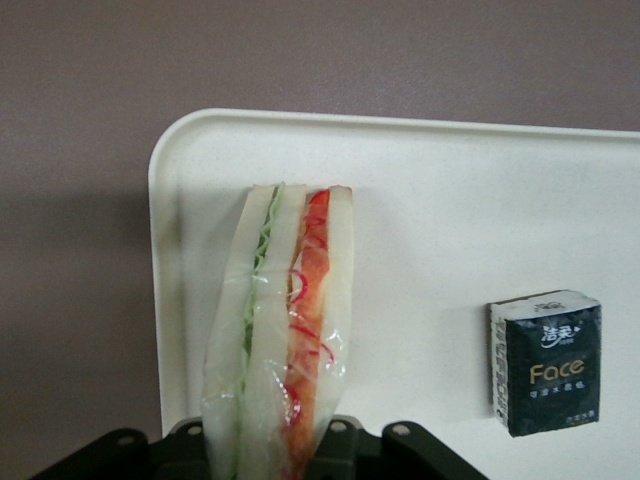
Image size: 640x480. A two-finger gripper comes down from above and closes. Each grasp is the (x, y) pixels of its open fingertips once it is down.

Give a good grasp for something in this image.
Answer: [[466, 331], [600, 296]]

